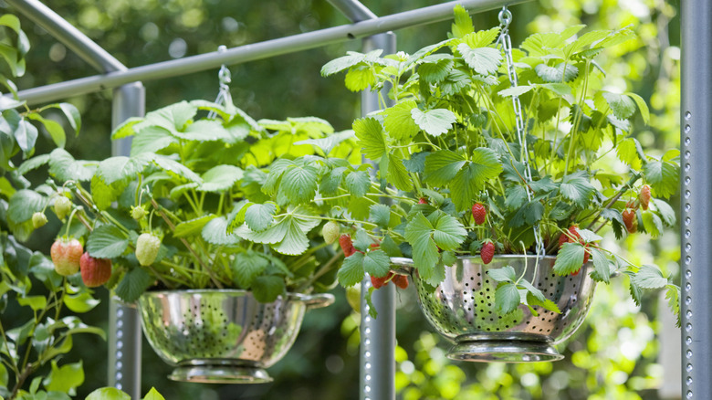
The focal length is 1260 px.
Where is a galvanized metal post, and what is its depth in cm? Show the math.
Location: (121, 312)
Edges: (127, 85), (127, 392)
Size in the image = 392 - 85 = 307 px
Physical size ≈ 52.0 cm
Distance from the camera = focal length * physical size / size in the image = 1260 * 52.0 / 307 = 213.4 cm
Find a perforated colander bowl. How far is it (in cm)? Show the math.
Location: (511, 329)
Edges: (420, 307), (586, 312)
Size in the image = sqrt((586 - 420)^2 + (312 - 307)^2) = 166 px
Physical size ≈ 21.3 cm
Distance from the camera = focal length * physical size / size in the image = 1260 * 21.3 / 166 = 161.7 cm
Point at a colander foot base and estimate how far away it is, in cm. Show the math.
Location: (504, 351)
Edges: (450, 350), (562, 355)
Size in the image = sqrt((562 - 450)^2 + (355 - 350)^2) = 112 px
Physical size ≈ 14.5 cm
Distance from the camera = focal length * physical size / size in the image = 1260 * 14.5 / 112 = 163.1 cm
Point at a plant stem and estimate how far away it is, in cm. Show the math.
Location: (187, 245)
Edges: (151, 199), (222, 288)
Size in the image = sqrt((222 - 151)^2 + (288 - 199)^2) = 114 px
Physical size ≈ 17.2 cm
Distance from the camera = focal length * physical size / size in the image = 1260 * 17.2 / 114 = 190.1 cm
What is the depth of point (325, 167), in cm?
167.6
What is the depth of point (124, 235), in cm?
186.9
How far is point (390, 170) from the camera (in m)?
1.616
